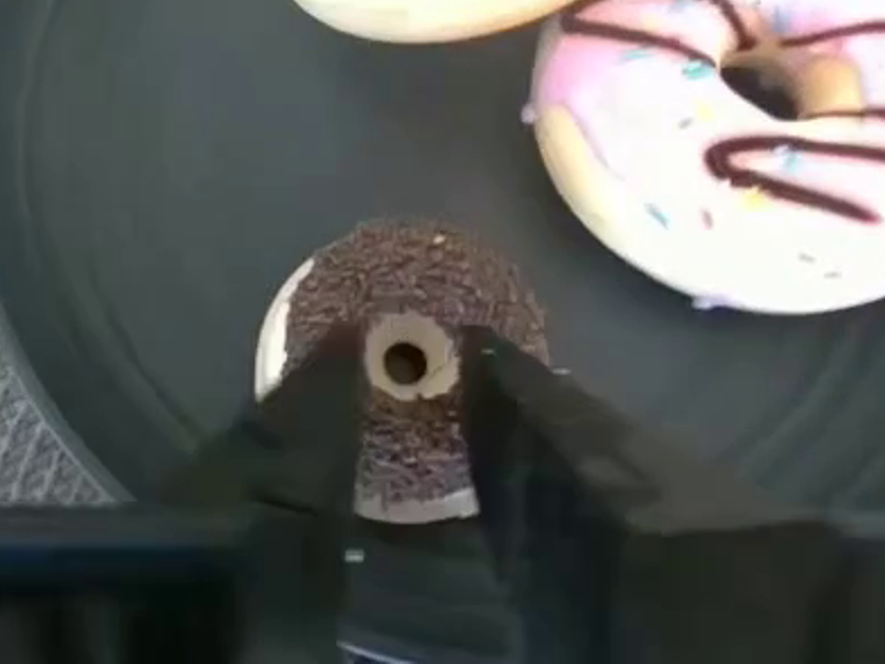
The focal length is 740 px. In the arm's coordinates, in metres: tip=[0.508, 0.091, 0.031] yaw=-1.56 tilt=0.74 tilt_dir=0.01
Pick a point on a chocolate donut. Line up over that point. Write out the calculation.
Chocolate donut: pixel (405, 360)
Spot straight below the gripper: (406, 383)
Offset right in the image ~ 0.000 m
Offset up in the image ~ 0.003 m
Image right, in the arm's axes = (cos(yaw), sin(yaw)) = (cos(-1.56), sin(-1.56)) = (0.011, -1.000)
Image up, in the arm's axes = (-sin(yaw), cos(yaw)) = (1.000, 0.011)
Move = offset right * image right + offset up * image up = 0.000 * (0.011, -1.000) + 0.003 * (1.000, 0.011) = (0.003, 0.000) m
Goal = tip + move = (0.508, 0.091) + (0.003, 0.000) = (0.511, 0.091) m
Distance to move = sqrt(0.003**2 + 0.000**2) = 0.003 m
Lined up to begin with (within 0.02 m)? 0.003 < 0.02, so yes
